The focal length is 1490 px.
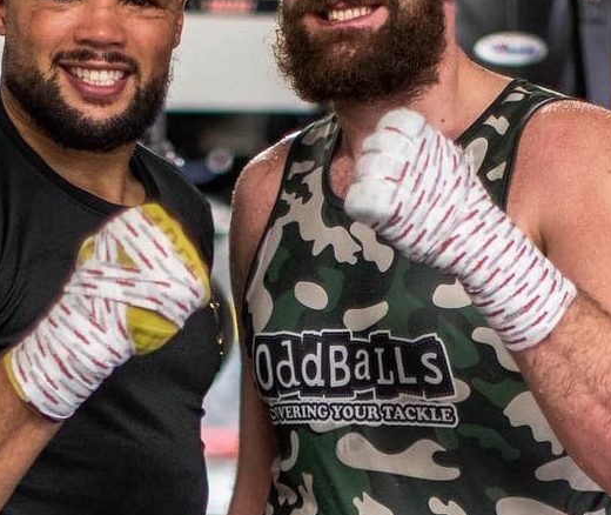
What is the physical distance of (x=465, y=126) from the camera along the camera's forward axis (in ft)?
6.04

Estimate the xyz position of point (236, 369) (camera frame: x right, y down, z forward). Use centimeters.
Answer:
(-20, 33, 443)

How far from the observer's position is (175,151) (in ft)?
14.2

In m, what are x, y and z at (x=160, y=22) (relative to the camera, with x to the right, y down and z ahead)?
(-0.18, -0.29, 1.85)

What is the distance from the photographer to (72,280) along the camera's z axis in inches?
55.0

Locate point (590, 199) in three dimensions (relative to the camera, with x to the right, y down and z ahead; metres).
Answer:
(0.32, -0.06, 1.67)

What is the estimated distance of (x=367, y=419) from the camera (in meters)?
1.78

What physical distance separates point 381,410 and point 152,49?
0.52m

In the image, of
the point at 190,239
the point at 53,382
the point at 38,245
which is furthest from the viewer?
the point at 190,239

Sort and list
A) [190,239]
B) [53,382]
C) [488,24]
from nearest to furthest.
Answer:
[53,382] < [190,239] < [488,24]

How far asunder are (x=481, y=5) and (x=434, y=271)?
6.75 ft

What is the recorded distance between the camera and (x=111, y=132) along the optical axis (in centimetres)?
181

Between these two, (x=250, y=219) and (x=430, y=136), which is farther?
(x=250, y=219)

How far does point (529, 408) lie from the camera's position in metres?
1.72

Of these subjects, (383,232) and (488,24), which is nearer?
(383,232)

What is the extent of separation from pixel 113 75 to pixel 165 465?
0.48m

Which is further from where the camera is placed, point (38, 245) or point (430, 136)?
point (38, 245)

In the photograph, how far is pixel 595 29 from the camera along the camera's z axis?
358 centimetres

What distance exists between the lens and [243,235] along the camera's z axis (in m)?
2.03

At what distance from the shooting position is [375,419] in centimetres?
178

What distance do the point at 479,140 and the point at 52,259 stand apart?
0.53 m

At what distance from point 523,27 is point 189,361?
6.72 ft

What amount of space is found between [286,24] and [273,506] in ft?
2.03
